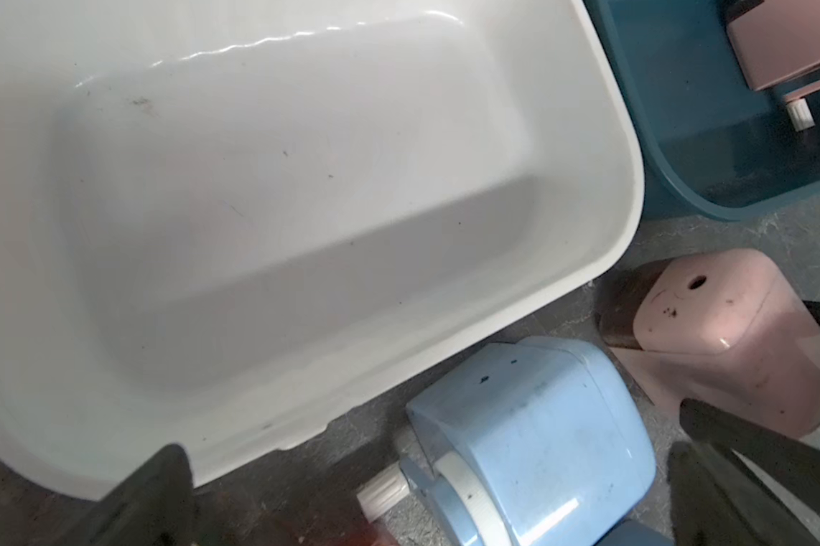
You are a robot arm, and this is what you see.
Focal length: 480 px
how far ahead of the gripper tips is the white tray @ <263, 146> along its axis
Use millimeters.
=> 145 mm
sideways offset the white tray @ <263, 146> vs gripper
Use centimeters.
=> Left by 7 cm
